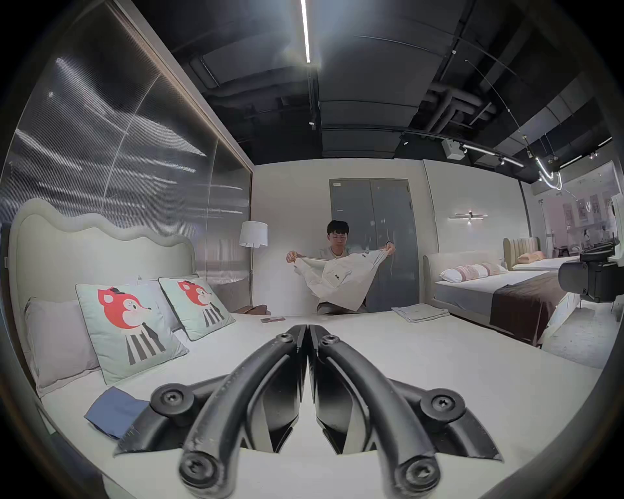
What distance separates the spot at (332, 193) from the camera?
2.96m.

What distance separates the spot at (414, 195) from the camera?
2.88m.

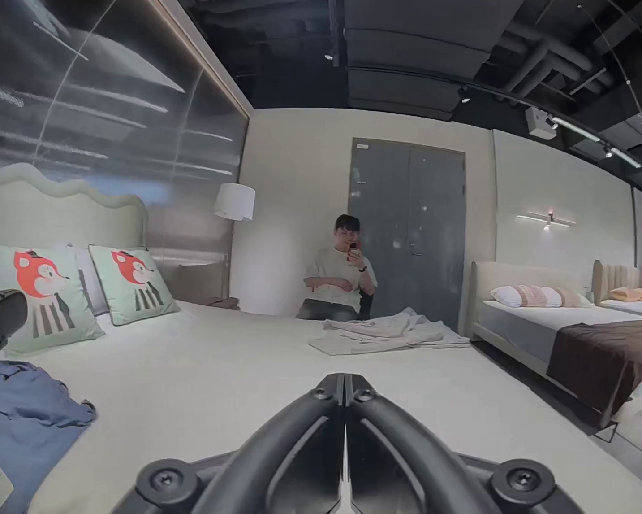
What distance separates the spot at (299, 296) from the camera?
2.85m.

What distance separates the spot at (451, 160) from the camera?
2.72m.

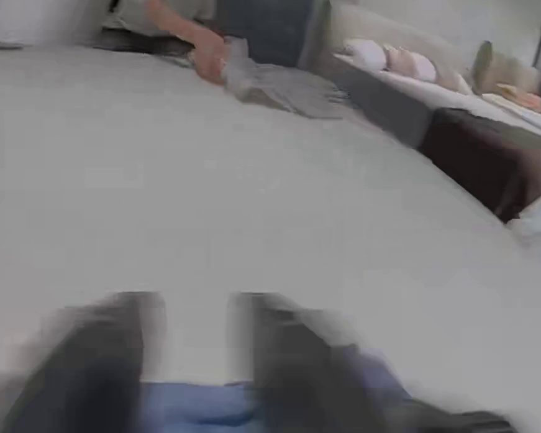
What distance separates the spot at (409, 71) from the camera?
2.65m.

What distance separates the spot at (336, 158) from the camera?
0.70m.

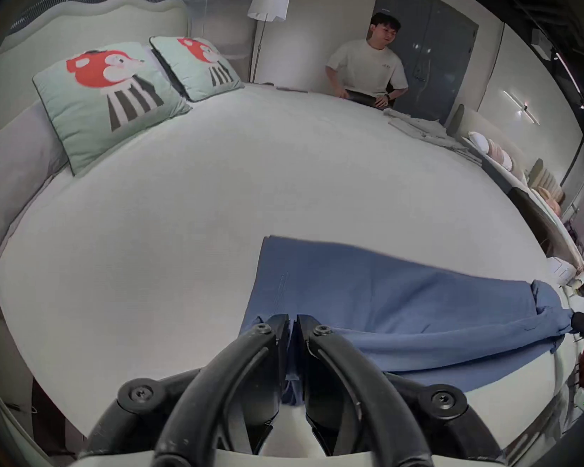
What distance separates the spot at (225, 360) from the camera?
0.06m.

What distance separates the spot at (203, 147) from the camera?
0.34m.

